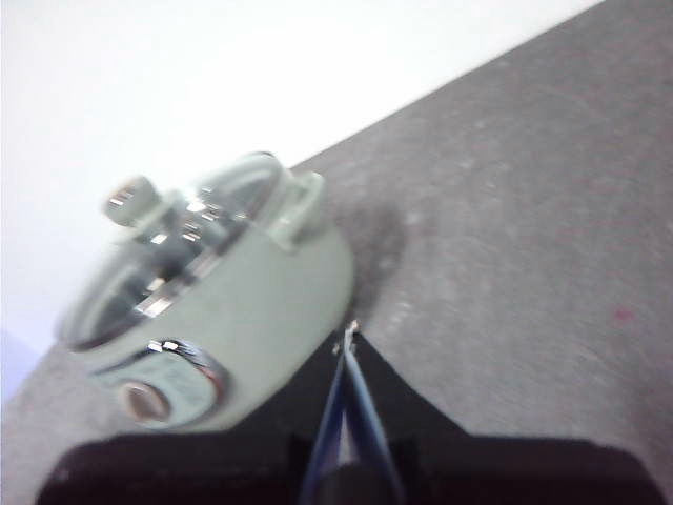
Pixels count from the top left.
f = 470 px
(1) Along the viewing direction, how far away is point column 31, row 200? (Unit: cm) A rough figure will do.
Solution: Maybe 100 centimeters.
(2) I'm trying to figure out if point column 410, row 453 or the pot near column 226, row 300 is closer to the camera. Which?
Solution: I'd say point column 410, row 453.
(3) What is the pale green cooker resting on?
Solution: A grey surface
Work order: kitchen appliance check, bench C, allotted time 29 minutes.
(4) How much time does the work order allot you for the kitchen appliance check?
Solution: 29 minutes
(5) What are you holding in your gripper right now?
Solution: Nothing
(6) dist point column 31, row 200 to the pot near column 226, row 300? (Unit: cm) A rough figure will do.
Solution: I'd say 89 centimeters.
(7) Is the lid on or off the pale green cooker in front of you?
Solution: The lid is on
(8) Camera distance of point column 549, row 157? (Unit: cm) A rough figure will do.
Solution: About 44 centimeters from the camera.
